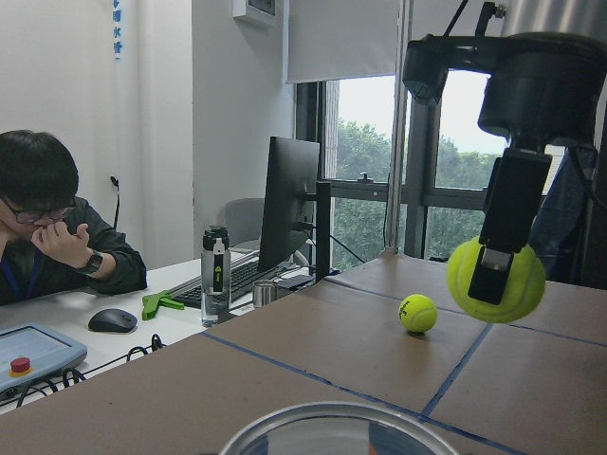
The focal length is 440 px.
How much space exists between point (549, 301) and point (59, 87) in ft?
8.190

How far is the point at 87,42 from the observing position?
244.7 cm

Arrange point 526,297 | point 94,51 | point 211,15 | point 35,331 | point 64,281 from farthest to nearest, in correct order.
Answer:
point 94,51 > point 211,15 > point 64,281 > point 35,331 > point 526,297

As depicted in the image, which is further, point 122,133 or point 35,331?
point 122,133

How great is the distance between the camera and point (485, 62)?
30.4 centimetres

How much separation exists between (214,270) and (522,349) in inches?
25.24

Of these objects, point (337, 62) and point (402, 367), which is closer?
point (402, 367)

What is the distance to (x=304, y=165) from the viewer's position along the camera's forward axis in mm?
1254

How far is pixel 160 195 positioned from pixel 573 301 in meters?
2.097

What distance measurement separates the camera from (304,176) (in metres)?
1.266

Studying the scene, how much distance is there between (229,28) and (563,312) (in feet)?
7.246

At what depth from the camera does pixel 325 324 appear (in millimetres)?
814

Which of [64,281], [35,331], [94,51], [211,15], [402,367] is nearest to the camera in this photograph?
[402,367]

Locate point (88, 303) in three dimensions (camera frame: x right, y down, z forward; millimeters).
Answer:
(-569, 195, 1165)

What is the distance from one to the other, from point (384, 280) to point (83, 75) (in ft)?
7.215

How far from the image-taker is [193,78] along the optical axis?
7.467 ft

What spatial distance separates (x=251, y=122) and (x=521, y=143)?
8.228 feet

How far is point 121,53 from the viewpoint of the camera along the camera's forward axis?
231.6cm

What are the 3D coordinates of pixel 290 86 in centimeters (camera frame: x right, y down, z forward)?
(-8.8, -95.7, 294.3)

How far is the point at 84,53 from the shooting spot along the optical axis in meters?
2.445

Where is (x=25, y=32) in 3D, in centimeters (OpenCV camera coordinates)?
(-139.4, -98.8, 219.0)

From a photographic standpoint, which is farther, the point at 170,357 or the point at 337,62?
the point at 337,62

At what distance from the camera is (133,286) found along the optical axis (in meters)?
1.247
